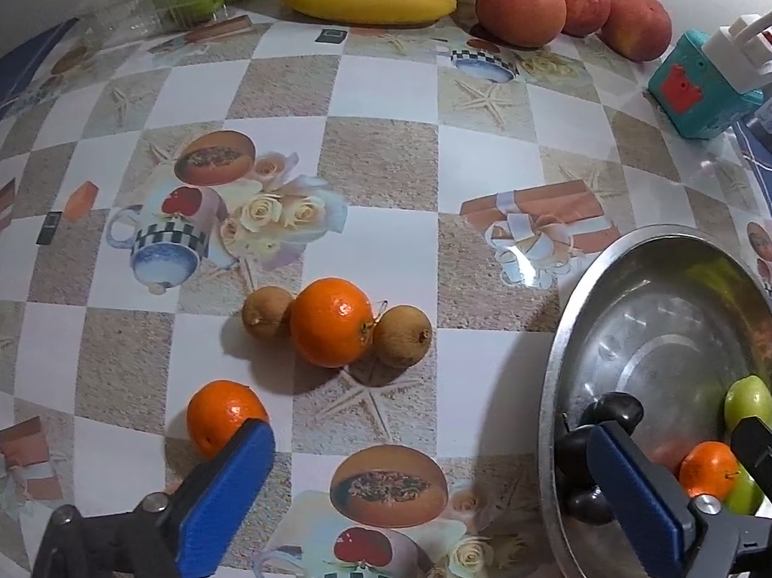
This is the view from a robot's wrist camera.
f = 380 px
Scrolling through this picture from its upper end, which of the checked oilcloth or the mandarin seen at (331, 322) do you come across first?
Answer: The checked oilcloth.
Which way should a virtual pan shift the view, left or right, so that the teal box seen at (698, 94) drifts toward the centre?
Answer: Right.
Is it true that the part of the teal box seen at (698, 94) is anywhere but the right half of the image?
Answer: No.
With y growing downward, would a filter keeping objects whose y is smaller than the y of the checked oilcloth keep the mandarin seen at (331, 322)?
Answer: No.
